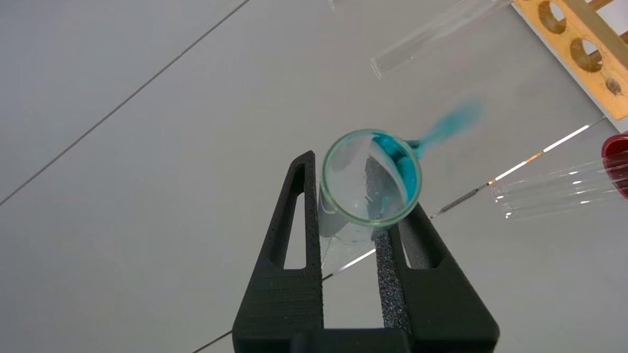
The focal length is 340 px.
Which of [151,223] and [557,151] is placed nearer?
[557,151]

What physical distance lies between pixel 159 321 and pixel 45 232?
0.858ft

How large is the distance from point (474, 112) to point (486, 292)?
210 mm

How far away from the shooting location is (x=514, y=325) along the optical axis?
37.8 centimetres

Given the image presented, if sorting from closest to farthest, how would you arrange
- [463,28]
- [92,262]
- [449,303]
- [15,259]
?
[449,303] → [463,28] → [92,262] → [15,259]

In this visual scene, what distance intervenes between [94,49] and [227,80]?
0.262 meters

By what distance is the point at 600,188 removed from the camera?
36.5 cm

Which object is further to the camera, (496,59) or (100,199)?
(100,199)

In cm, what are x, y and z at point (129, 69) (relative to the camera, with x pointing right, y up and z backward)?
(-29.6, 17.3, -54.6)

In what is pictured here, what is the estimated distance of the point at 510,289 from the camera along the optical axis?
38.2 centimetres

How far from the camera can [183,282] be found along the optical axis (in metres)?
0.496

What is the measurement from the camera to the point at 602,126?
14.55 inches

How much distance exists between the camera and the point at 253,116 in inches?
19.05

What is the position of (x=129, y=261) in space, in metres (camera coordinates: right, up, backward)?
(-0.282, -0.130, -0.521)

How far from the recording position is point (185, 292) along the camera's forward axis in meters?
0.494

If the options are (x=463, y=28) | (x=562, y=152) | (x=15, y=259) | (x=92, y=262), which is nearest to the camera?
(x=562, y=152)

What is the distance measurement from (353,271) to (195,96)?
0.340 metres

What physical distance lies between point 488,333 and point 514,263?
37.6cm

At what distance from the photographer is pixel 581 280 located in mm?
365

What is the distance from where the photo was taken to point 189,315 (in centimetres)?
49.0

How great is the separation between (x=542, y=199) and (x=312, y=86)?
30.8cm

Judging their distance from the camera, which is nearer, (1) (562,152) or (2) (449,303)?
(2) (449,303)

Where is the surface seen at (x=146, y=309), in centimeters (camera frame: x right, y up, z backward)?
(-25.0, -19.9, -50.9)
